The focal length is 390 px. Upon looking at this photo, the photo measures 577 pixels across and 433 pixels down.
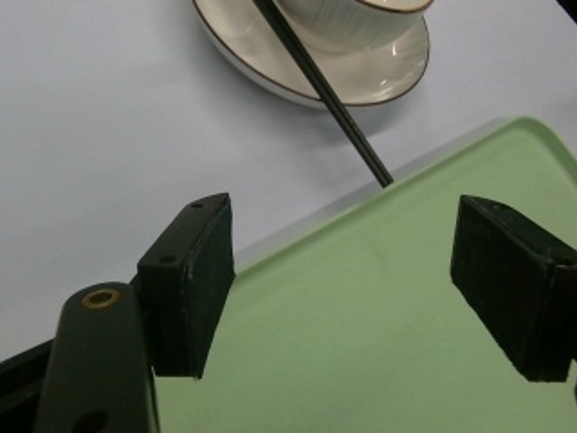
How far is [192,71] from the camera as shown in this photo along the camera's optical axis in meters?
0.253

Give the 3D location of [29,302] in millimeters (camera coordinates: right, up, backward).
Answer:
(-115, -38, -178)

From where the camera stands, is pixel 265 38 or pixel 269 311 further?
pixel 265 38

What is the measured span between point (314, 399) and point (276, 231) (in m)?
0.091

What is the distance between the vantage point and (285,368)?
0.639ft

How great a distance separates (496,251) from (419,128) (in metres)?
0.233

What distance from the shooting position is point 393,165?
0.902 feet

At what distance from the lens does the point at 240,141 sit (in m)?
0.244

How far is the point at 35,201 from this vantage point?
0.195m

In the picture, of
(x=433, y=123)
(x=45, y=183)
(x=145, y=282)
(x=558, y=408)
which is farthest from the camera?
(x=433, y=123)

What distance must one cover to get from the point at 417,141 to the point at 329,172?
0.275ft

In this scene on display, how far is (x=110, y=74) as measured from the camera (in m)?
0.235

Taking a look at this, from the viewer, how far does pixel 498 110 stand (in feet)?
1.101

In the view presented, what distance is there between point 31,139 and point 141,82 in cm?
6.9

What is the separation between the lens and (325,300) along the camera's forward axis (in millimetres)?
215

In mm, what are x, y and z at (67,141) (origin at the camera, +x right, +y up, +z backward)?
(-116, 40, -211)

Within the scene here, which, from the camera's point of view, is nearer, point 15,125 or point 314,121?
point 15,125
